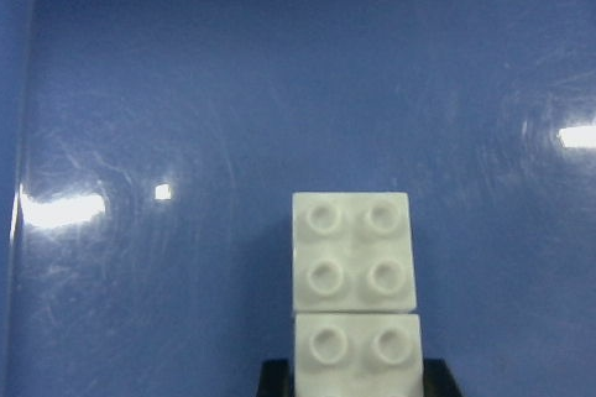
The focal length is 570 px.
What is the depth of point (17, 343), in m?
0.158
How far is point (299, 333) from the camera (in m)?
0.144
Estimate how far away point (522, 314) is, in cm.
16.8
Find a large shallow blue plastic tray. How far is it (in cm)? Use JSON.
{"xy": [230, 51], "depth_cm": 19.4}
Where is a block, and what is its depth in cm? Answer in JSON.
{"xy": [360, 395], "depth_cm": 14.0}
